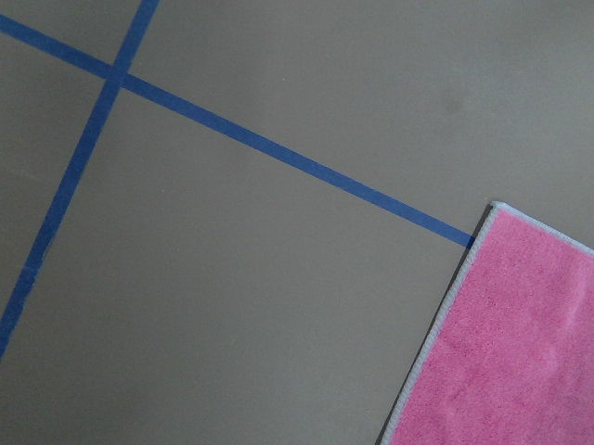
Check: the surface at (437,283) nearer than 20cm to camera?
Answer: No.
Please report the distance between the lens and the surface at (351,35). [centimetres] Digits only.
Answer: 30.6
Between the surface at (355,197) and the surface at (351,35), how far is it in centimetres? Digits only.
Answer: 11.5
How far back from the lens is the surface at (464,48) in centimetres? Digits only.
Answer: 32.3
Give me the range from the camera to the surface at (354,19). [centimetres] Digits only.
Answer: 30.6
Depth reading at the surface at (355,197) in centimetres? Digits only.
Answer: 31.7
